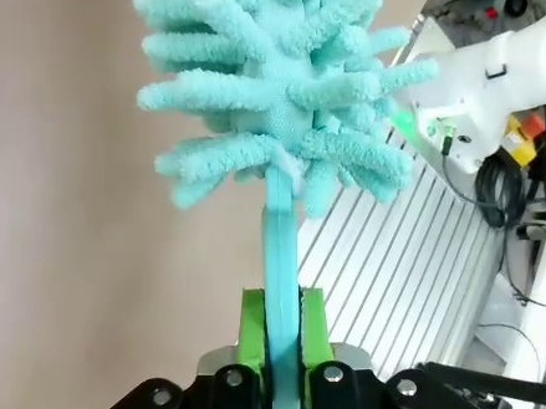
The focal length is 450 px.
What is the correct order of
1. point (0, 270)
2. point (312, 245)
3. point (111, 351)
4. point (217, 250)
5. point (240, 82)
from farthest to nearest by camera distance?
1. point (312, 245)
2. point (217, 250)
3. point (111, 351)
4. point (0, 270)
5. point (240, 82)

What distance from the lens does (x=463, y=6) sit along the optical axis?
188.5cm

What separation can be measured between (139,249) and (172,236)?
27mm

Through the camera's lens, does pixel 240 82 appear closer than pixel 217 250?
Yes

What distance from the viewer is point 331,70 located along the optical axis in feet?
0.379

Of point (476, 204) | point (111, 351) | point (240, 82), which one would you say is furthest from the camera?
point (476, 204)

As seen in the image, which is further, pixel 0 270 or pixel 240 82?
pixel 0 270

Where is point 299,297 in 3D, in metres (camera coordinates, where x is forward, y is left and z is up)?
(0.134, -0.008, -0.028)

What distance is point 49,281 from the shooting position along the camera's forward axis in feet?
0.922

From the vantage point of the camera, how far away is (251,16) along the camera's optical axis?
10.7 centimetres

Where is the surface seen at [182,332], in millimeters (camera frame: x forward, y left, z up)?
(331, 70, -97)

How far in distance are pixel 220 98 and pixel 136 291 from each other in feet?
0.797

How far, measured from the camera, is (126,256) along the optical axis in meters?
0.312

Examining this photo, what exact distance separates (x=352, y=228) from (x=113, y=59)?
395mm

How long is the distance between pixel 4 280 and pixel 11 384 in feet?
0.242

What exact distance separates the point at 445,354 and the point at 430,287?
0.425ft

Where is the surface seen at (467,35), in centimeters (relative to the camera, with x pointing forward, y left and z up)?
(188.0, -90.3, 79.5)

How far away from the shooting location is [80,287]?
0.960 feet

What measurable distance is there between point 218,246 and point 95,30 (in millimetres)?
192

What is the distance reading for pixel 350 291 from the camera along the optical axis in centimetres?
59.6

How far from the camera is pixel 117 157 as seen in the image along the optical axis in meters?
0.311

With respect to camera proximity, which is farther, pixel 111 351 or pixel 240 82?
pixel 111 351

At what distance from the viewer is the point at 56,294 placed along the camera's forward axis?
283mm
